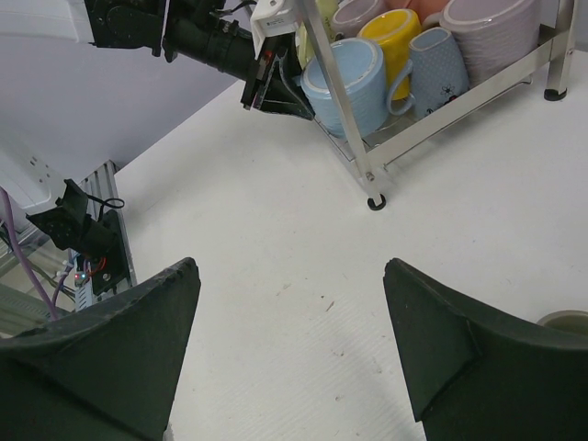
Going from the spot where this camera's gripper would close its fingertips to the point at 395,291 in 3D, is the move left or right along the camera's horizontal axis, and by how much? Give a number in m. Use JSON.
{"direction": "right", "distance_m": 0.039}

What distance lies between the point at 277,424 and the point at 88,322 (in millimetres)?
338

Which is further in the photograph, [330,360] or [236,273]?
[236,273]

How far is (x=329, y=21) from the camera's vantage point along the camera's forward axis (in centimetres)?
55.7

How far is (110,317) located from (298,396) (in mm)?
331

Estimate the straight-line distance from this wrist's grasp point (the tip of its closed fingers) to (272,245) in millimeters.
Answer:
355

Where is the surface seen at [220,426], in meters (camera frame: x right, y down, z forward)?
(-0.081, 0.222, 0.387)

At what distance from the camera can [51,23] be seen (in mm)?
374

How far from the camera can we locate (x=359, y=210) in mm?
474

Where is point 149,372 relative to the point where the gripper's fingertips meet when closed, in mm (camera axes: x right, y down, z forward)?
(-39, 24, -51)

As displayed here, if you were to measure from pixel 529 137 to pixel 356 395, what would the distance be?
0.36m

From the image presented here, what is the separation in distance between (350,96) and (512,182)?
0.688ft

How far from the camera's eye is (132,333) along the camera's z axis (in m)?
0.09

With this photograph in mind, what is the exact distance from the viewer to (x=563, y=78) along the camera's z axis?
42.8cm

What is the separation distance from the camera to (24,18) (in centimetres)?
37.0

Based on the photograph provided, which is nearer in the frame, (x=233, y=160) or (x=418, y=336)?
(x=418, y=336)

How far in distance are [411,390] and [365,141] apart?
0.38 metres

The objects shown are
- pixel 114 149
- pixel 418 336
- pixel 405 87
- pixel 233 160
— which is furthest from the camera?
pixel 114 149

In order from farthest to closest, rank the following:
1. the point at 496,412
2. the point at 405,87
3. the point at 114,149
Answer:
the point at 114,149
the point at 405,87
the point at 496,412

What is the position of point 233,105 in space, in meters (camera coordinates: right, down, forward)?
(-0.134, -0.256, 0.777)

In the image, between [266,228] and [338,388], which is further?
[266,228]

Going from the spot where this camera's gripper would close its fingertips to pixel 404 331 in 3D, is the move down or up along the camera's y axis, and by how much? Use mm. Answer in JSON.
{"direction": "down", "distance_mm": 20}

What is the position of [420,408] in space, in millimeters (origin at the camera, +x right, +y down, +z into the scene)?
(38, 57, 109)

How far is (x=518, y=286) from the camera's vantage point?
0.34 meters

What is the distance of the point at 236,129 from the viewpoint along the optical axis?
0.72 m

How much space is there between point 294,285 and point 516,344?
39.4 centimetres

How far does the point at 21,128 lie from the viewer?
76.0 cm
